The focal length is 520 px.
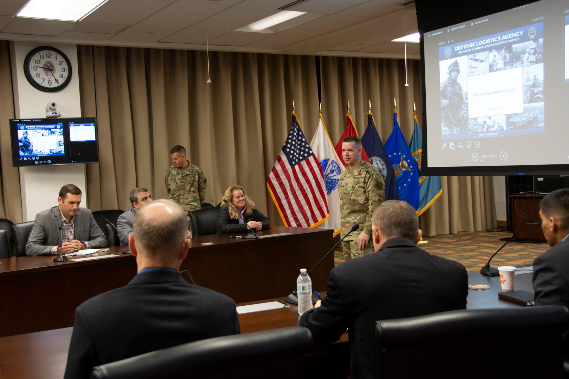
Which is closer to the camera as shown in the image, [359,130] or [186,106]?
[186,106]

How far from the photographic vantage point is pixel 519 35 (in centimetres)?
341

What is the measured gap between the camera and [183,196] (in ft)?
20.3

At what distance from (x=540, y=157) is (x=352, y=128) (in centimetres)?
434

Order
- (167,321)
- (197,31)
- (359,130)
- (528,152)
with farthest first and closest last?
(359,130)
(197,31)
(528,152)
(167,321)

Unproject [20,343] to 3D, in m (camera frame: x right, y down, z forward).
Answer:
(-1.04, 0.61, 2.04)

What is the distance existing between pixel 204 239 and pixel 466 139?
7.72ft

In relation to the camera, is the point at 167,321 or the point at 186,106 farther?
the point at 186,106

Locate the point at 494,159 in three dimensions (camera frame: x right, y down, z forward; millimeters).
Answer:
(1461, -209, 3625)

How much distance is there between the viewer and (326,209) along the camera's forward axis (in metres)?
6.88

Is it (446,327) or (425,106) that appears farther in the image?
(425,106)

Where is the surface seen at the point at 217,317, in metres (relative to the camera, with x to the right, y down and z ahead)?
(-0.18, 0.34, 1.37)

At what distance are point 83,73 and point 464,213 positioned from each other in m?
6.51

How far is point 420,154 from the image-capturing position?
27.2 ft

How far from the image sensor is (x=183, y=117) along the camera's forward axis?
6.71 m

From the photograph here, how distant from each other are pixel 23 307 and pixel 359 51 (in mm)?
5670

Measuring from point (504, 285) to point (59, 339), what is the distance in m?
2.01

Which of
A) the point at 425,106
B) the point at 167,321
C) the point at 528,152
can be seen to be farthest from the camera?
the point at 425,106

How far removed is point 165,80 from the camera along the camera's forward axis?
670 cm

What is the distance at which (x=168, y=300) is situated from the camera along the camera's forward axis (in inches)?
52.4

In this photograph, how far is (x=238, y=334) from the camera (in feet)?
3.98

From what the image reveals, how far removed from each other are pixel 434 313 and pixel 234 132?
610cm

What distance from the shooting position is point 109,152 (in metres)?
6.22
